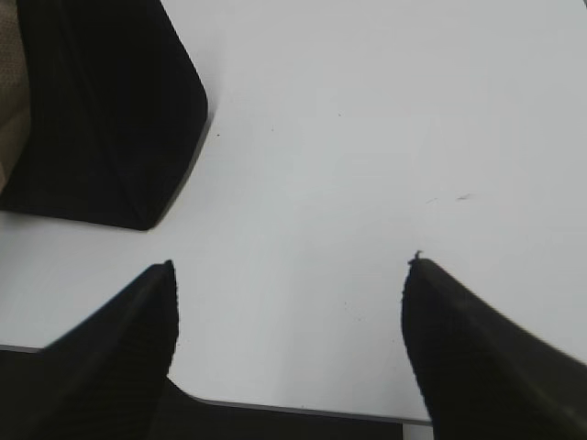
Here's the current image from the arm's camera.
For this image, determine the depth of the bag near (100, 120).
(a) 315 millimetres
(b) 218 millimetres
(a)
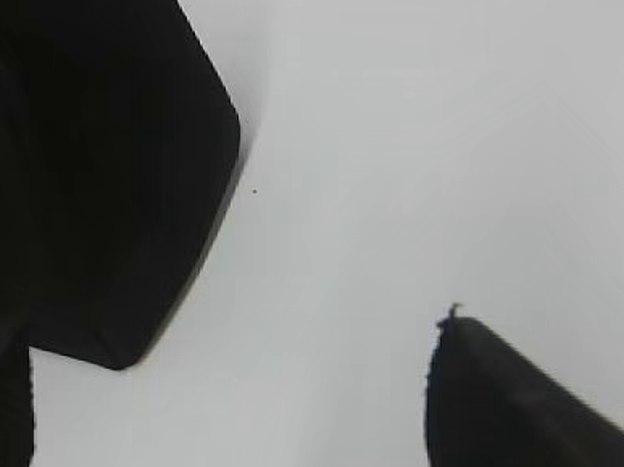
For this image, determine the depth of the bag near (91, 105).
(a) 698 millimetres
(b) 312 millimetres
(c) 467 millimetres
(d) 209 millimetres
(b)
